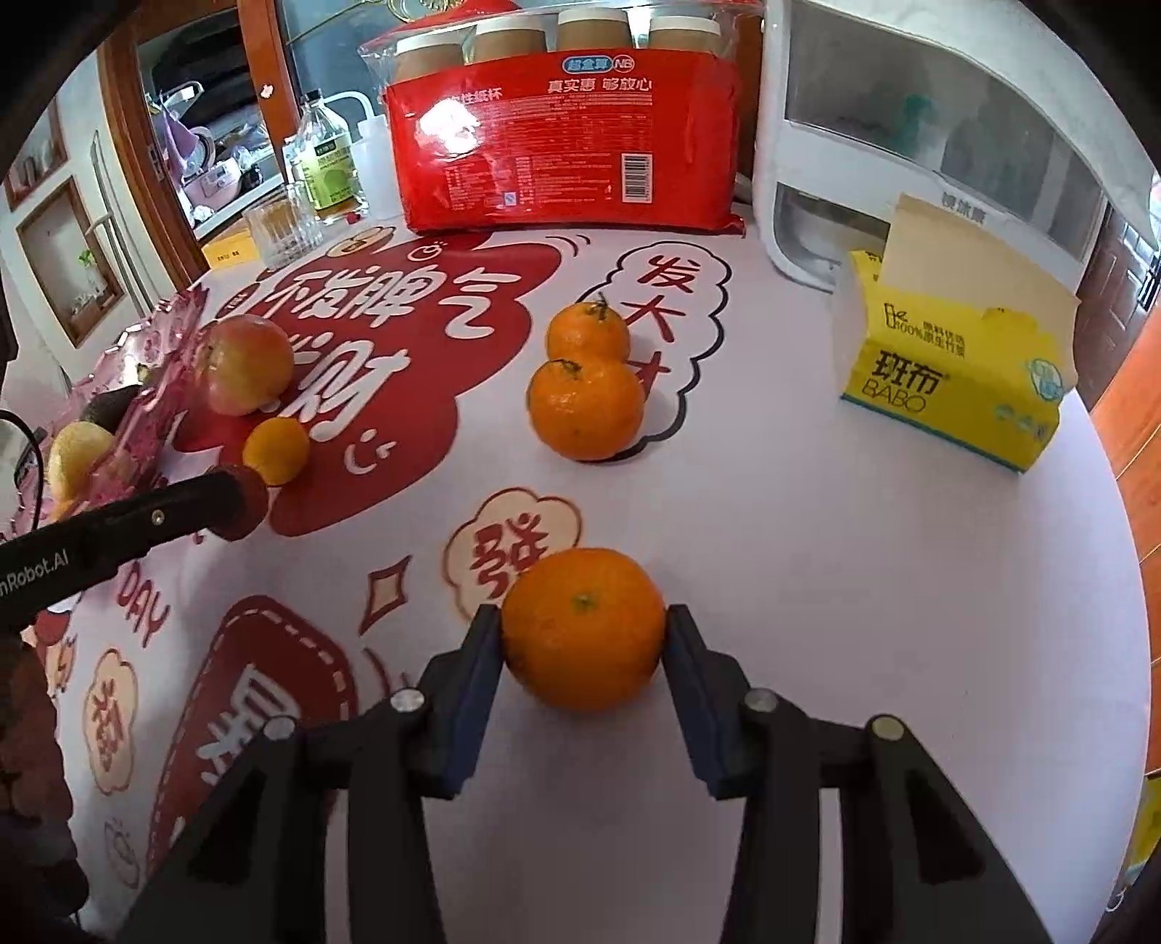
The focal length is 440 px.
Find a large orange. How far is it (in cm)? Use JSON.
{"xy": [582, 624], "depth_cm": 10.2}
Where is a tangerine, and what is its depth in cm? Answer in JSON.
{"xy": [586, 326], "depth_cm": 18.3}
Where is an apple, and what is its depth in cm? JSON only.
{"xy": [244, 359], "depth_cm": 18.6}
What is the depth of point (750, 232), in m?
0.31
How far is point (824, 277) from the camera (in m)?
0.24
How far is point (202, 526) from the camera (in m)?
0.11
